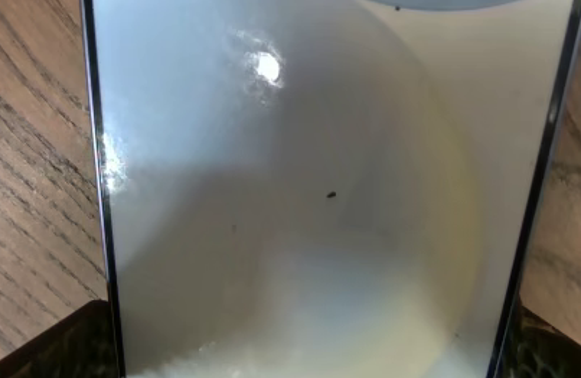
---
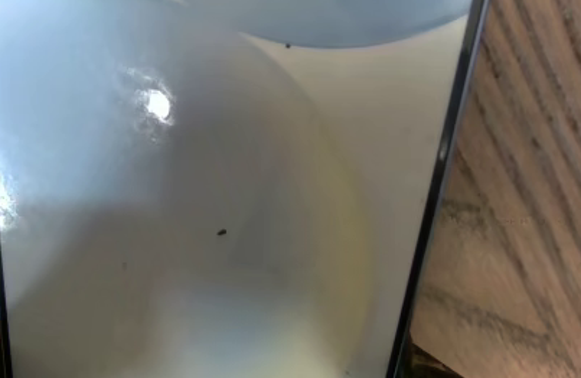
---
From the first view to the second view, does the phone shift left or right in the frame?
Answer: Left.
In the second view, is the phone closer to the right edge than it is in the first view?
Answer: No.
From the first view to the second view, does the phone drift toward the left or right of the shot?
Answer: Left.
